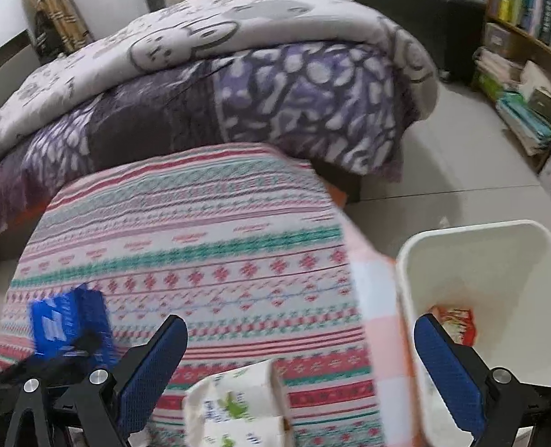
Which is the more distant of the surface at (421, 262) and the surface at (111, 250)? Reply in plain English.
Of the surface at (421, 262) and the surface at (111, 250), the more remote from the camera is the surface at (111, 250).
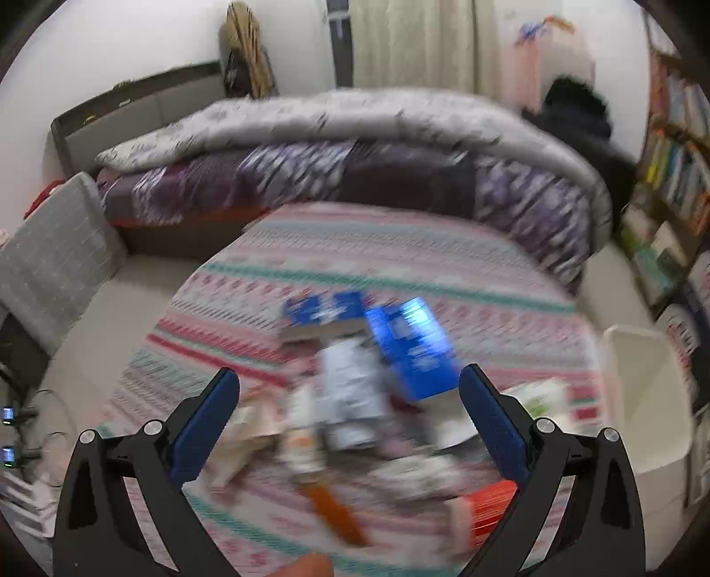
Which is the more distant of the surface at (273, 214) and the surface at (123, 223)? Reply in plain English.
Of the surface at (273, 214) and the surface at (123, 223), the more remote from the camera is the surface at (123, 223).
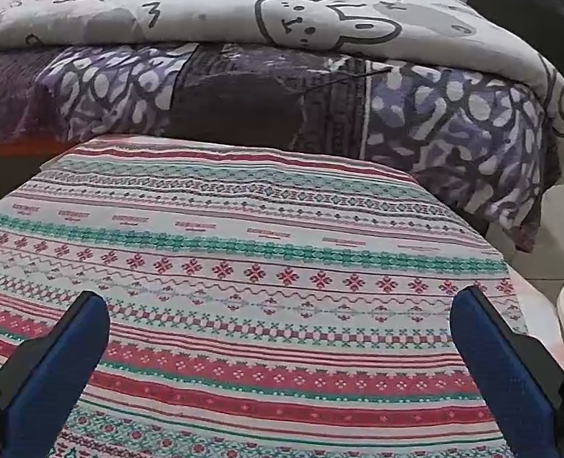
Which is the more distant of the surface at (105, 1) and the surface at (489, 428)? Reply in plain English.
Of the surface at (105, 1) and the surface at (489, 428), the more remote from the camera is the surface at (105, 1).
